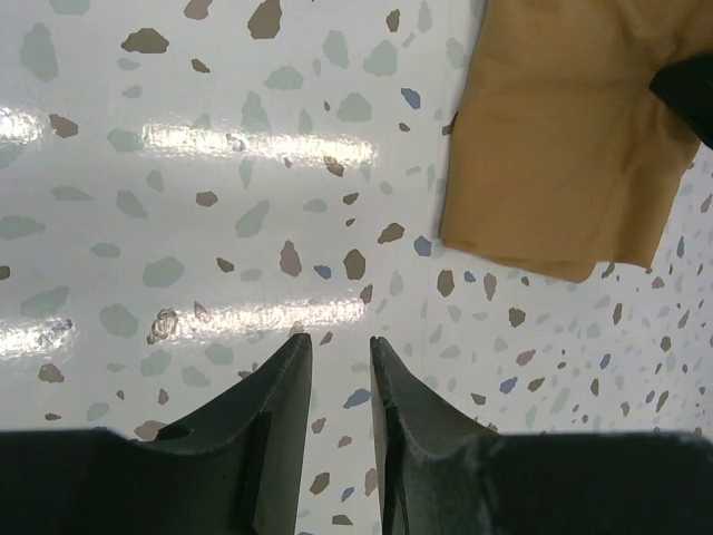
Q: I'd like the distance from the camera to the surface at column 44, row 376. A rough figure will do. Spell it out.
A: Twenty centimetres
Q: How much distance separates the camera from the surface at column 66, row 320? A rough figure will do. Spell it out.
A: Twenty centimetres
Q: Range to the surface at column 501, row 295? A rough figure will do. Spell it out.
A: Thirty-two centimetres
